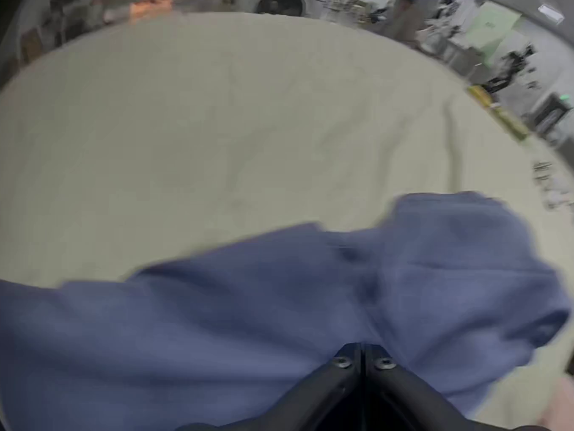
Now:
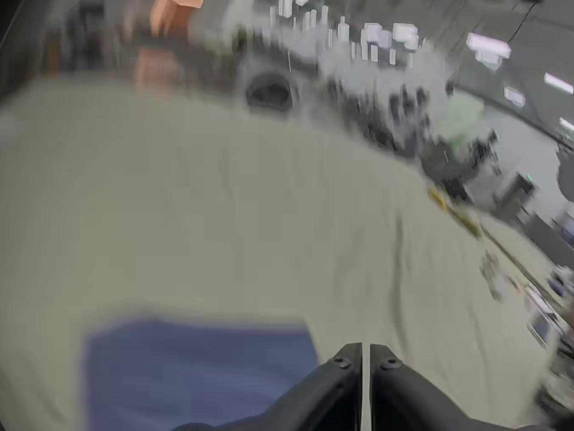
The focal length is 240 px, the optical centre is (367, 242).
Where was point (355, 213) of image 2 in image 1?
[394, 95]
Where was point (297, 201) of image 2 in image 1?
[321, 79]
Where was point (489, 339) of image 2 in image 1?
[552, 256]
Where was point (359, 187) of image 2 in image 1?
[393, 72]
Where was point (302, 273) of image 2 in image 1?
[333, 155]
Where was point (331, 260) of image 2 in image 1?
[371, 140]
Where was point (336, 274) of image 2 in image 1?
[379, 158]
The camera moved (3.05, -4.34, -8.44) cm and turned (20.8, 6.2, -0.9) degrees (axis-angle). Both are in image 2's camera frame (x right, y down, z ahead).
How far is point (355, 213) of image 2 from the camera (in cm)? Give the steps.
Match in image 1: (394, 95)
Lens distortion: too large to triangulate
Estimated depth ≈ 51.6 cm
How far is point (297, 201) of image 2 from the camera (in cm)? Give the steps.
Match in image 1: (321, 79)
Lens distortion: too large to triangulate
Estimated depth ≈ 43.5 cm
